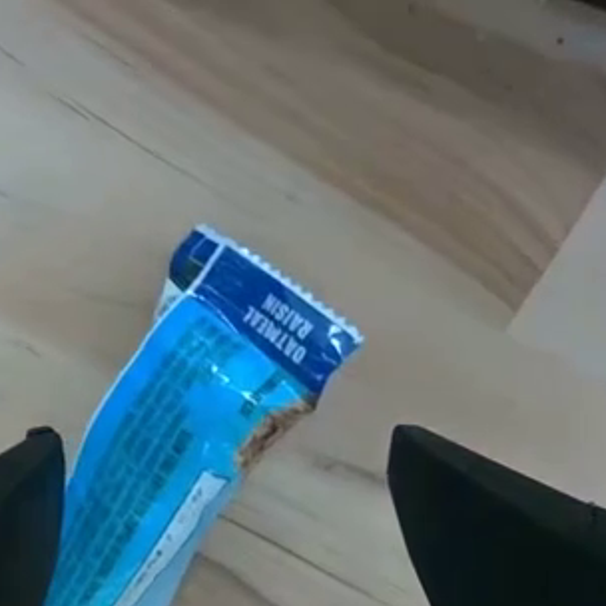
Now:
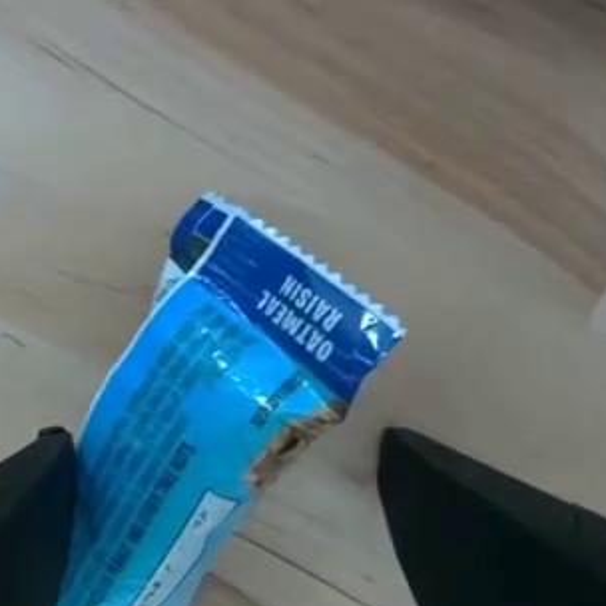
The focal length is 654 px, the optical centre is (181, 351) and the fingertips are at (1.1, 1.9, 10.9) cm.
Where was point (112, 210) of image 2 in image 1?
[117, 237]
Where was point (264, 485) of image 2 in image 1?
[249, 465]
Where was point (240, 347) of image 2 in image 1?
[229, 352]
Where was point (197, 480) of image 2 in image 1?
[195, 461]
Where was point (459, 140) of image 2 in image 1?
[403, 185]
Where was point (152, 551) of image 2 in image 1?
[155, 523]
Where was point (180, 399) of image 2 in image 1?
[181, 395]
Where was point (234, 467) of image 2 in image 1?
[226, 450]
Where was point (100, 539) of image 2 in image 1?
[110, 515]
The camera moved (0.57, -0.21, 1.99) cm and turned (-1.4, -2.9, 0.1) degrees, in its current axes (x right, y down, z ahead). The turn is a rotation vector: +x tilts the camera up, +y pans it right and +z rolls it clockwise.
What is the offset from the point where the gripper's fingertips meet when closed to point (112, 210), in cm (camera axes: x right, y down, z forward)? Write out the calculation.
Same point in image 1: (117, 237)
Lens distortion: small
Corrected for the turn = (117, 237) rotated by (1.4, 2.9, -0.1) degrees = (150, 221)
Parallax in x = 150 - 112 = 38 px
Pixels from centre = 150 - 181 = -31 px
Depth = (focal length * move right - pixels from centre * move ahead) / parallax = (654 * 0.57 - (-31) * 1.99) / 38 = (372.78 - (-61.69)) / 38 = 434.47 / 38 = 11.4 cm
Right of the camera = (x - centre x) * depth / focal length = (112 - 181) * 11.4 / 654 = -1.2 cm
Down from the camera = (y - centre y) * depth / focal length = (210 - 351) * 11.4 / 654 = -2.5 cm
From the fingertips = (right, down, depth) - fingertips = (-1.2, -2.5, 11.4) - (1.1, 1.9, 10.9) = (-2.3, -4.4, 0.5) cm
Between the fingers? no
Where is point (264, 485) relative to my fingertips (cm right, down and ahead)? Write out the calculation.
Same point in image 1: (249, 465)
Lens distortion: small
Corrected for the turn = (249, 465) rotated by (1.4, 2.9, -0.1) degrees = (283, 449)
Parallax in y = 449 - 485 = -36 px
Pixels from centre = 449 - 351 = 98 px
Depth = (focal length * move down - pixels from centre * move ahead) / parallax = (654 * (-0.21) - 98 * 1.99) / (-36) = (-137.34 - 195.02) / (-36) = -332.36 / (-36) = 9.2 cm
Right of the camera = (x - centre x) * depth / focal length = (264 - 181) * 9.2 / 654 = 1.2 cm
Down from the camera = (y - centre y) * depth / focal length = (485 - 351) * 9.2 / 654 = 1.9 cm
From the fingertips = (right, down, depth) - fingertips = (1.2, 1.9, 9.2) - (1.1, 1.9, 10.9) = (0.1, 0.0, -1.7) cm
Between the fingers? yes
